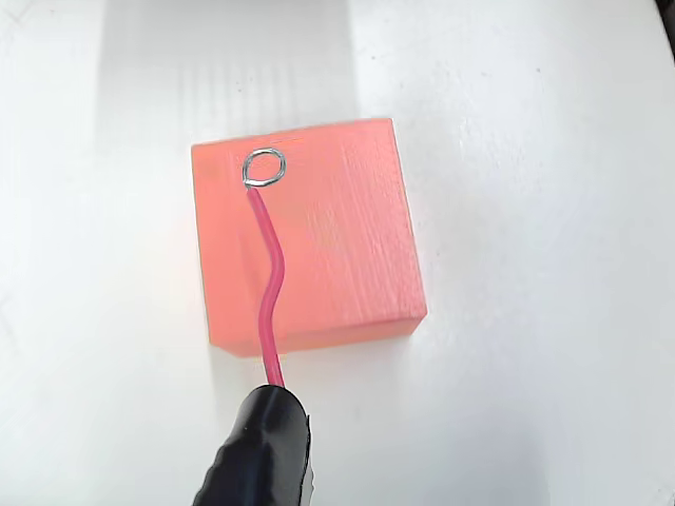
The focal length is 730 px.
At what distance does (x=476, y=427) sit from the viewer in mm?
205

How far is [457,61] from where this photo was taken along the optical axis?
0.756ft

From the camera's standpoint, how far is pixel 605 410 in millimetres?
206

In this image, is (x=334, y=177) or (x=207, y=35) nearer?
(x=334, y=177)

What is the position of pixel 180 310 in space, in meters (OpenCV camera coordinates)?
(-0.053, 0.016, 0.212)

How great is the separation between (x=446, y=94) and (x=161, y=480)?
15.0cm

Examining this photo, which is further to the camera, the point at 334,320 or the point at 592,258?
the point at 592,258

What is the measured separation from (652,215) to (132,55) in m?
0.183

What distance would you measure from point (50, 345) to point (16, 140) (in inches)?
2.89

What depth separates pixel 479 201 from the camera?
22.0 centimetres

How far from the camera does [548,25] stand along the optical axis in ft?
0.768

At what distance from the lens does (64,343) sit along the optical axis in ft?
0.687

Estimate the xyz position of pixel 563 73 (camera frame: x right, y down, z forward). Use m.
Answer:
(0.070, -0.062, 0.230)

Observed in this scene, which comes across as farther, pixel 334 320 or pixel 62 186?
pixel 62 186

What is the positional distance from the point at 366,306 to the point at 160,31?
13.2cm

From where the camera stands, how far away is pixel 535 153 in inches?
8.79

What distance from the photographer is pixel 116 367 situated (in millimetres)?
208

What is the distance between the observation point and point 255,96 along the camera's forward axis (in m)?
0.227

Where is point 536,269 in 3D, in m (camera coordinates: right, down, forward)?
(0.054, 0.004, 0.215)

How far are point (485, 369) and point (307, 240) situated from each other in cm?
7.3

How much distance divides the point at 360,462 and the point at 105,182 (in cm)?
11.8
